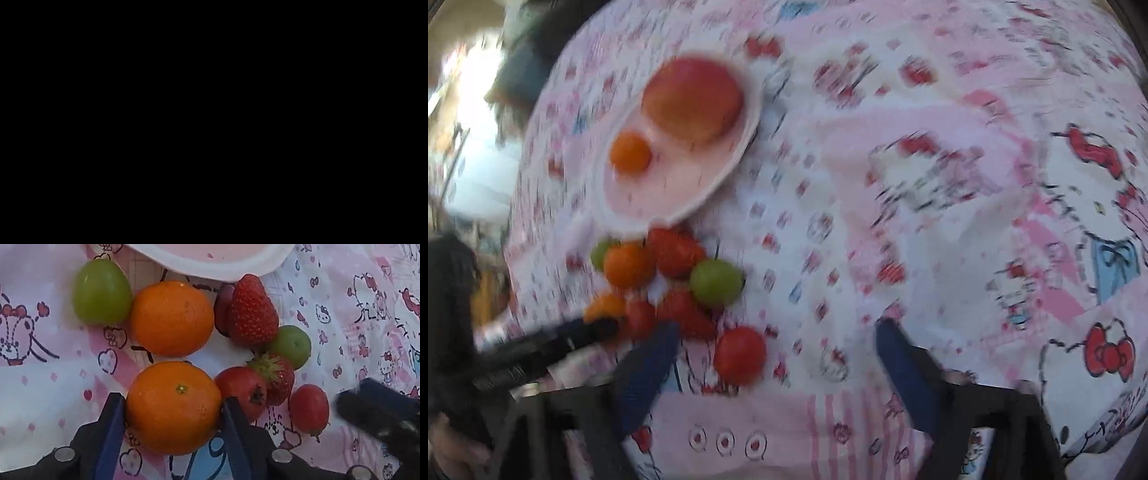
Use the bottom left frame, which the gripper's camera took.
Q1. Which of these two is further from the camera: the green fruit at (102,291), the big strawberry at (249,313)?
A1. big strawberry

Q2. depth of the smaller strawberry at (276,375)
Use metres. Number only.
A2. 0.146

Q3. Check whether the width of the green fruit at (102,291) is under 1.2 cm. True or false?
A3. False.

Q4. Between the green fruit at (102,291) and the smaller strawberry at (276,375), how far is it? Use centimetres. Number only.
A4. 10.3

